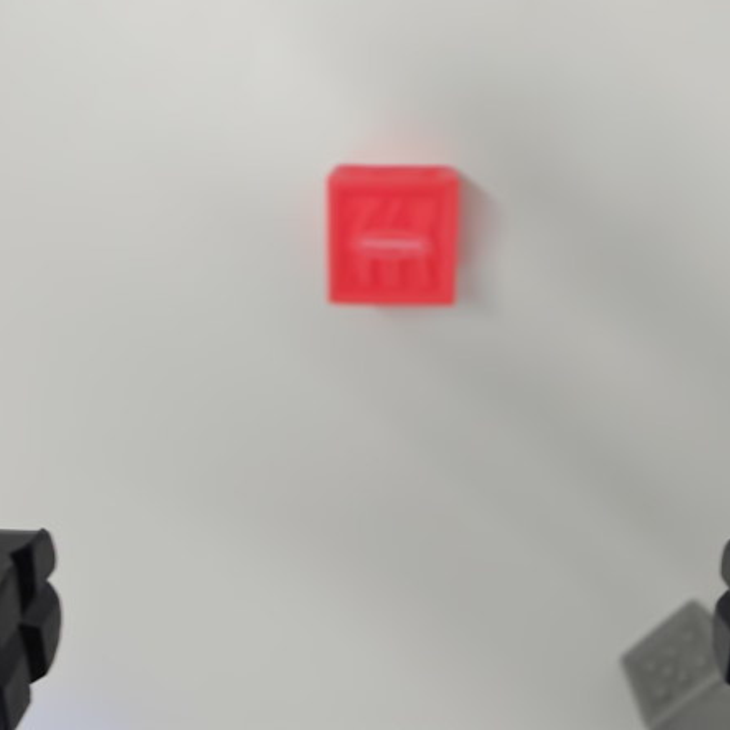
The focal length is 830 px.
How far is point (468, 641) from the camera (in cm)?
46.6
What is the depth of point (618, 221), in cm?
40.0
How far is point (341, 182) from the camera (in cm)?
34.1
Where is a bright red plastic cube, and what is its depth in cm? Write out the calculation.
Location: (394, 215)
Endpoints: (330, 235), (457, 235)
Size in the image = 457 − 330 = 127 px
Actual size ≈ 5.3 cm
Distance from the camera = focal length × actual size ÷ size in the image = 830 × 5.3 ÷ 127 = 34.6 cm
